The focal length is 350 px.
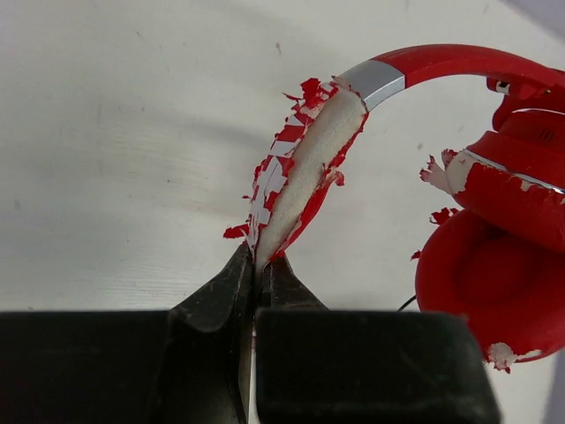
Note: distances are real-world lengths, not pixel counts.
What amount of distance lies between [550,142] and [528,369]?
53.9cm

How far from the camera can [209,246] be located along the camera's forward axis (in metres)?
0.313

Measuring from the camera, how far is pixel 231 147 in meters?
0.310

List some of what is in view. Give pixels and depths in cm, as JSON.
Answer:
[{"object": "round red earcups", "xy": [482, 274], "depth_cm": 16.3}, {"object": "headband", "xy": [305, 176], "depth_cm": 10.6}]

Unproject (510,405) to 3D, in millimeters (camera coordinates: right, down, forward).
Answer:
(350, 284, 511)

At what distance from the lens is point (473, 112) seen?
416mm

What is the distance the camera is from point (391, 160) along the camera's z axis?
37.8cm

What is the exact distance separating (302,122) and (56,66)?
23.8cm

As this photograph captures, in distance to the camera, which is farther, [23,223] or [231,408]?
[23,223]

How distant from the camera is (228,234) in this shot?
318 millimetres

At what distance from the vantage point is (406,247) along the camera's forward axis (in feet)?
1.314

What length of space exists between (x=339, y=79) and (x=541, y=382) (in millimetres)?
655

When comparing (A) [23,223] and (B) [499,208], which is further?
(A) [23,223]

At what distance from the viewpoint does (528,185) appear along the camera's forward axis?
0.436ft

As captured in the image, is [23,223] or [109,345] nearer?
[109,345]

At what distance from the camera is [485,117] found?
0.424 meters

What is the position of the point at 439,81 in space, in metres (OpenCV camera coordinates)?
(0.186, -0.152, 0.390)

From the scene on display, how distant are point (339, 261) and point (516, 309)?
220 millimetres
